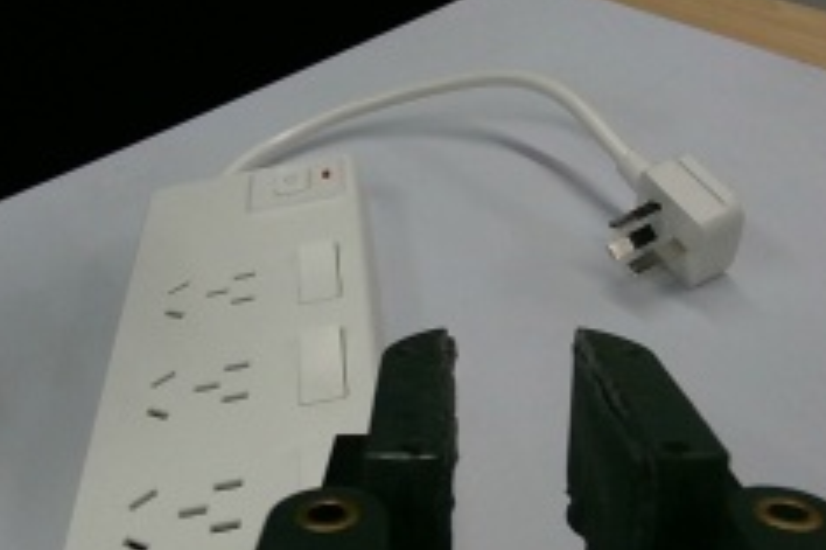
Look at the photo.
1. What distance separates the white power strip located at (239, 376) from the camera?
22.9 cm
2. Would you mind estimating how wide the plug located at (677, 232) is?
3.4 cm
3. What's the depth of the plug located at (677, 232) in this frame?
25.1 cm
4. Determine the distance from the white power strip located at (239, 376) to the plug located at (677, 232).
14.8 cm
